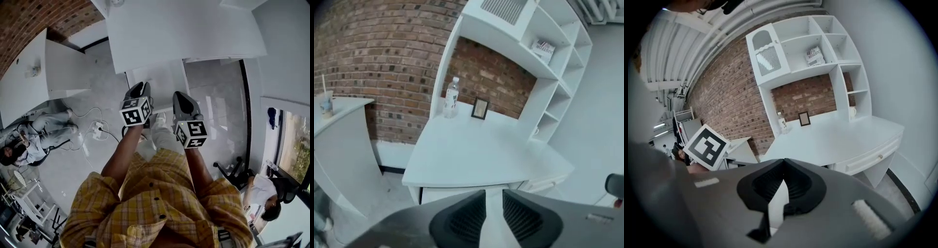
Input: Pixel (420, 120) is how far from the camera, in cm? Leave out the unit.
Output: 80.3
Input: What's the as-the-crow-flies distance from pixel (540, 125) to pixel (420, 120), in cm? Leave out the unit.
Output: 112.8
Input: Compare the depth of pixel (418, 77) and pixel (540, 125). Which is farther?
Output: pixel (540, 125)
Input: From this vantage point, how far off is pixel (539, 133), in cm? Leave out the unit.
Output: 81.0
Input: depth from camera for pixel (463, 57)
Report lengths in cm. Leave out the unit.
Output: 65.6
Input: Can you tell how far pixel (551, 105) is from the camera, in cm? Leave out the unit.
Output: 75.2
Input: How far does the camera sit from pixel (428, 194), in cm? Leave out the unit.
Output: 26.8
Input: So how far is pixel (463, 57) from pixel (551, 105), in cm? Leave out the unit.
Output: 88.9
